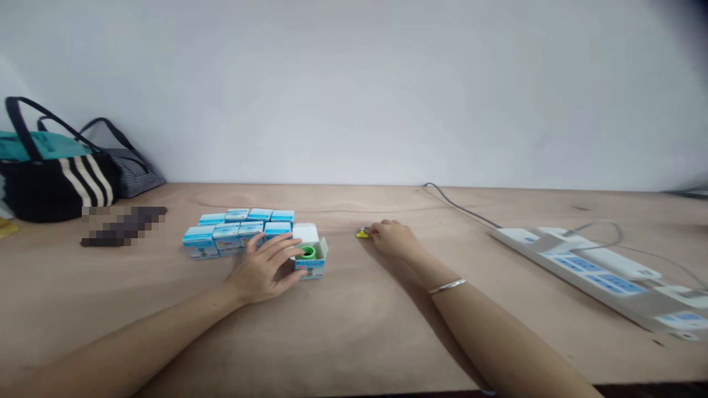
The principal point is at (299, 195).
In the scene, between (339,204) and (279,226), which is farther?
(339,204)

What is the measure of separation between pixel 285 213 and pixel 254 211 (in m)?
0.067

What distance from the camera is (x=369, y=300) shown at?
264 mm

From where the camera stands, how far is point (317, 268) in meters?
0.278

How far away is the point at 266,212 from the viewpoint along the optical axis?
1.246ft

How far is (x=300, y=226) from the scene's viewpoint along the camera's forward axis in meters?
0.336

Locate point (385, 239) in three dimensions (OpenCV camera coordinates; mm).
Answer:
(159, 109, 327)

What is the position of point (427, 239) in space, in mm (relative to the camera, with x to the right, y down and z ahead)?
(294, 135, 407)

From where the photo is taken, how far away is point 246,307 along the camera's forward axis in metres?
0.249

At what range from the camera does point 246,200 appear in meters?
0.545

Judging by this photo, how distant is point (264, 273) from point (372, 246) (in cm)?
23.8

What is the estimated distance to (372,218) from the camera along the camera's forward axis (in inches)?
18.85

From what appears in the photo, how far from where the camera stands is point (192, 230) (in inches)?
12.75

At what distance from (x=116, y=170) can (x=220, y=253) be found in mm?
452

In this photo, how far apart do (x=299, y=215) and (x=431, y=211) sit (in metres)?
0.394

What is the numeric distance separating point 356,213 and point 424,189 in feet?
1.215

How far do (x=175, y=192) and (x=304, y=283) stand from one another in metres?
0.535

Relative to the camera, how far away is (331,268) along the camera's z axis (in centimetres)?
31.6

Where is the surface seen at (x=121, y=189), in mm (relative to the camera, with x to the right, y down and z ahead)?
(-533, -22, 527)
